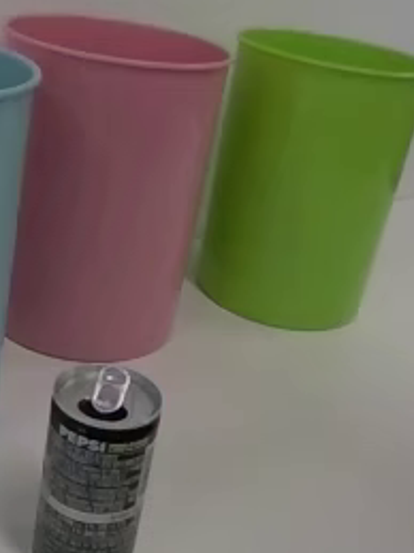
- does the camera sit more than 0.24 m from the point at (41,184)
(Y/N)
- Y
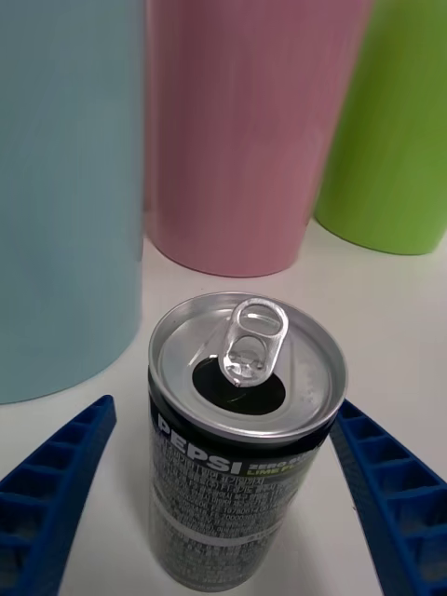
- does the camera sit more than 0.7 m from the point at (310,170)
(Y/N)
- N
